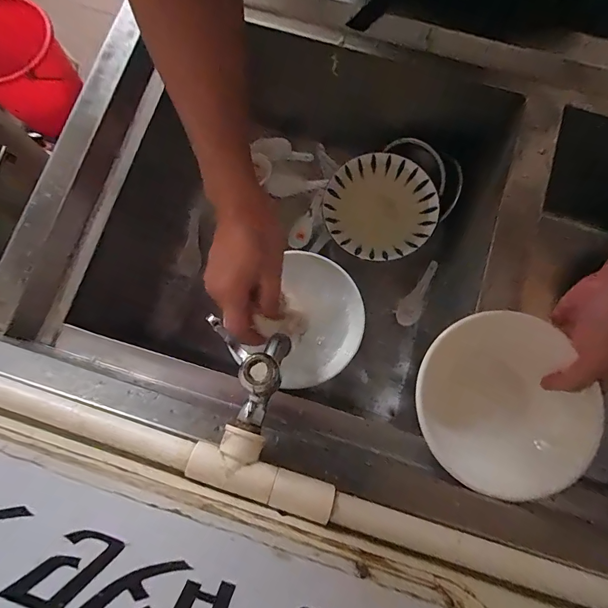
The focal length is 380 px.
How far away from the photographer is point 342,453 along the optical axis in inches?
16.41

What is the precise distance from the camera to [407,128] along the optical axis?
69.2 centimetres

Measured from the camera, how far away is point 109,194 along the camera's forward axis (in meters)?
0.456

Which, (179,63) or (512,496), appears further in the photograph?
(512,496)

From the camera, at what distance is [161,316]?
63.4 cm

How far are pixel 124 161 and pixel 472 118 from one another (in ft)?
1.830

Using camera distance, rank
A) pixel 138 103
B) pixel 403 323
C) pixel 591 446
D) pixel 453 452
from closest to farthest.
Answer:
pixel 591 446 < pixel 453 452 < pixel 138 103 < pixel 403 323

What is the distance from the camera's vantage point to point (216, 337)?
0.684 meters

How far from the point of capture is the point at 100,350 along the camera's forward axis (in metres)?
0.428

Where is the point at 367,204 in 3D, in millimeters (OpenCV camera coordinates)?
(114, -179, 678)

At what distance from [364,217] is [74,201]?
0.448m

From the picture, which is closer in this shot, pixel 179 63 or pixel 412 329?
pixel 179 63

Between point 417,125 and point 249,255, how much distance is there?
19.86 inches

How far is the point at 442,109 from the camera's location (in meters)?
0.662

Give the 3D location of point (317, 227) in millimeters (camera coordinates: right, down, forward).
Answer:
(25, -139, 687)

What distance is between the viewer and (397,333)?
66.8cm

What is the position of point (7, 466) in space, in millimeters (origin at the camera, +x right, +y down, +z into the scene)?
(-233, 127, 294)

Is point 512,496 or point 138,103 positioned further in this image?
point 138,103

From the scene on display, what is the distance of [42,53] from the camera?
1.050m

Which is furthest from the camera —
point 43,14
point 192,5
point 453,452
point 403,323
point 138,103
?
point 43,14

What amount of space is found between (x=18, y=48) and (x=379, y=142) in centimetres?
102.8

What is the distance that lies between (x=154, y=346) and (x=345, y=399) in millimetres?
329

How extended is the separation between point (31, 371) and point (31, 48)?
3.820ft
